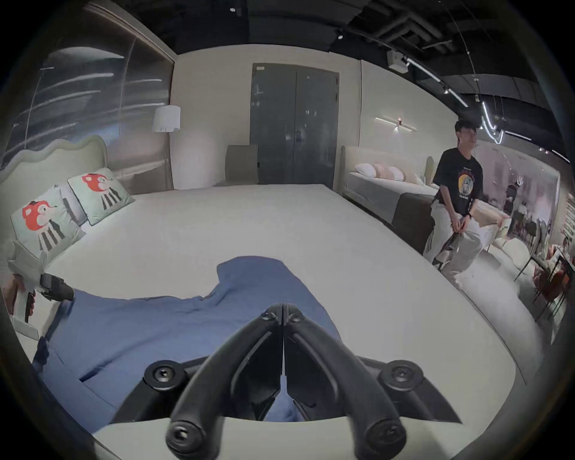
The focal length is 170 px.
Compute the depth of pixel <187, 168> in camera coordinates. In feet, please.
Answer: about 7.8 feet
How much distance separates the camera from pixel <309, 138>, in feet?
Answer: about 8.3 feet
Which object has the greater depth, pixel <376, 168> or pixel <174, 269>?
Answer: pixel <376, 168>
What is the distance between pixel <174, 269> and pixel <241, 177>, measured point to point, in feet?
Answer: about 5.3 feet
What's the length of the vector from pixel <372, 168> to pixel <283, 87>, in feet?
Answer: about 6.3 feet
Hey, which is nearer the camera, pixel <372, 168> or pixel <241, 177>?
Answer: pixel <241, 177>
